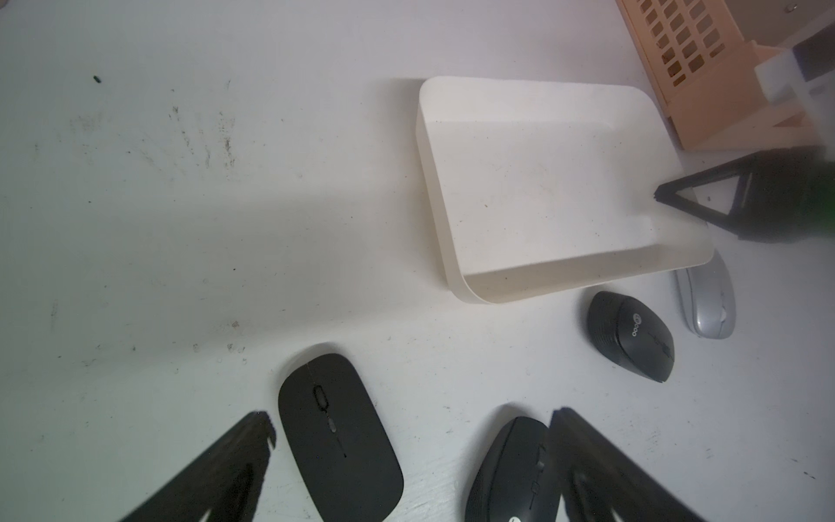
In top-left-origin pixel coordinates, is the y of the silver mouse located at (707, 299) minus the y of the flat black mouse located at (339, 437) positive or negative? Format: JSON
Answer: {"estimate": "negative"}
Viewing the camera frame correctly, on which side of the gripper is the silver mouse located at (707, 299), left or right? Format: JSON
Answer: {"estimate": "right"}
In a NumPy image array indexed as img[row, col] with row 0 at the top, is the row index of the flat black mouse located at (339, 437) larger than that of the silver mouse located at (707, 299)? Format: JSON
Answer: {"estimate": "yes"}
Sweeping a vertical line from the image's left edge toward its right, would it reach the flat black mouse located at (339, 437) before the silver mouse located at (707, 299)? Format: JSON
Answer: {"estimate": "yes"}
